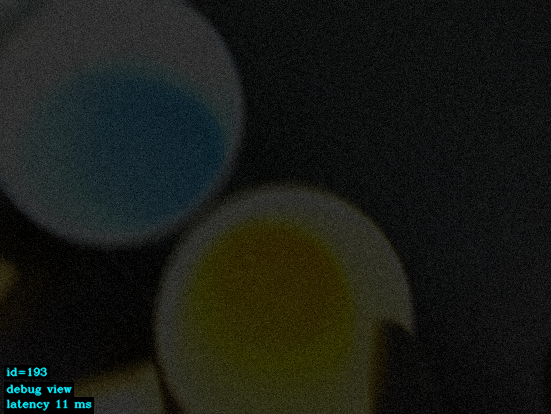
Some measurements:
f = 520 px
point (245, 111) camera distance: 25.1 centimeters.
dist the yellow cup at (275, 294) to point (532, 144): 14.6 centimeters.
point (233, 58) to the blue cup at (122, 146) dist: 6.8 centimeters.
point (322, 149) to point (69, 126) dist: 11.8 centimeters.
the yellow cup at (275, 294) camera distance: 24.4 centimeters.
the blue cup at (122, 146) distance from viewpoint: 24.7 centimeters.
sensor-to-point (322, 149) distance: 25.0 centimeters.
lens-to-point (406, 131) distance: 25.3 centimeters.
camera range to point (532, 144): 25.8 centimeters.
